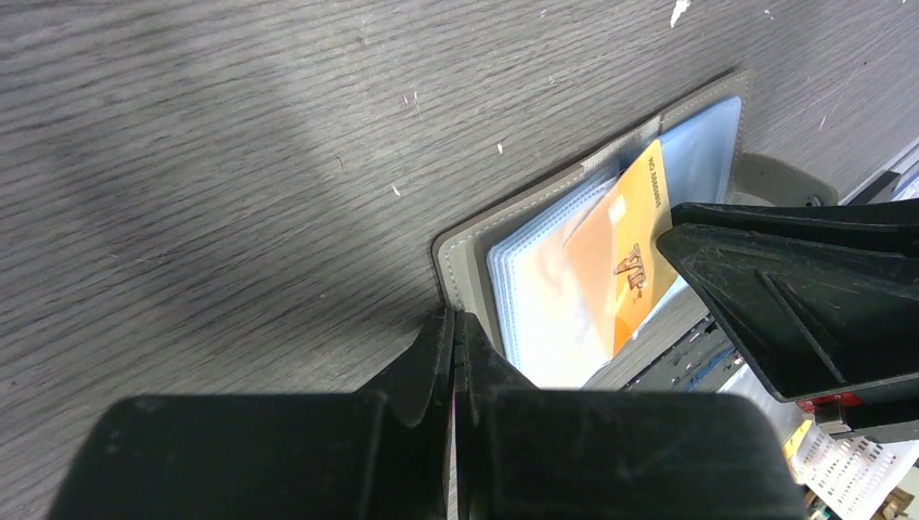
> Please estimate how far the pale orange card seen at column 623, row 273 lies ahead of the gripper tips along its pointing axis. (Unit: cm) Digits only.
3.3
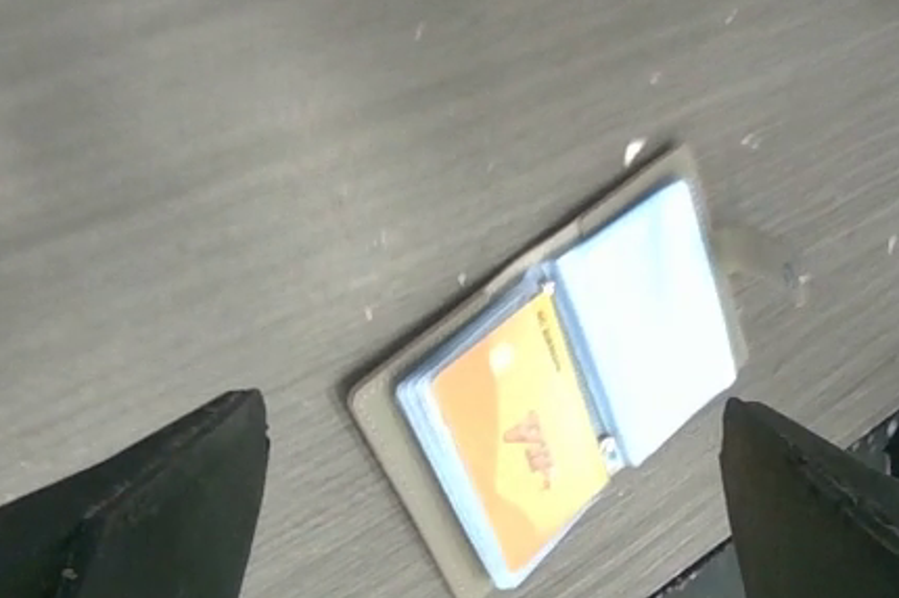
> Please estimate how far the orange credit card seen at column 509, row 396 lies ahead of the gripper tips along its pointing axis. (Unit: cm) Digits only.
8.6
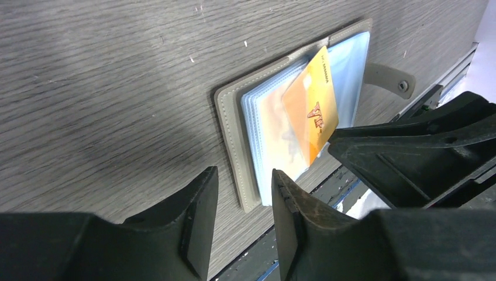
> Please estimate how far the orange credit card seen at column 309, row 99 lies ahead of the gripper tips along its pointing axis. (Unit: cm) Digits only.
5.5
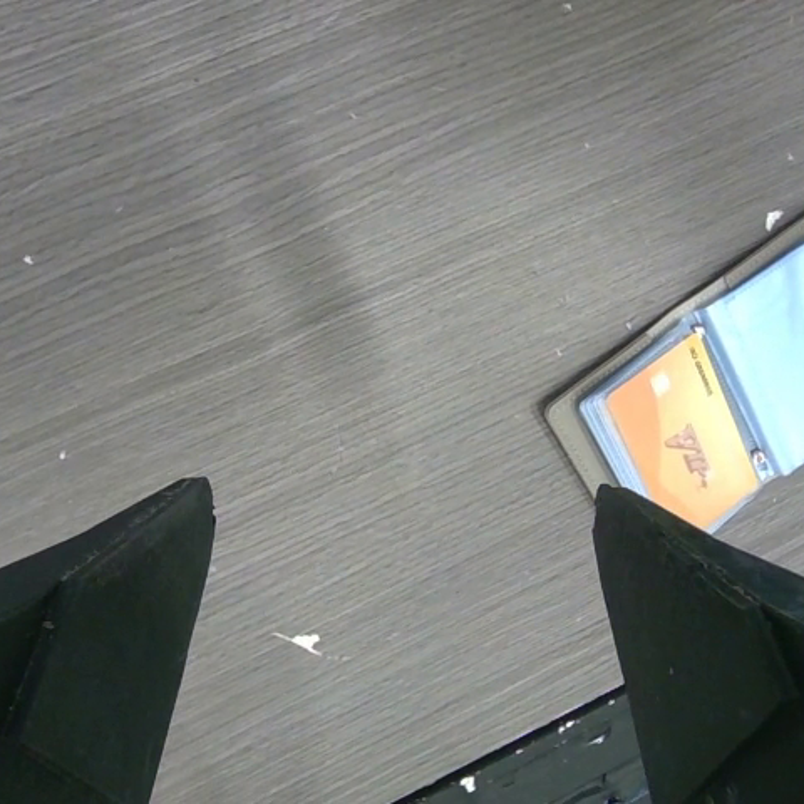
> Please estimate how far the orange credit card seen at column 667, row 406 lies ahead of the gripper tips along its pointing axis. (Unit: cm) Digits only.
12.0
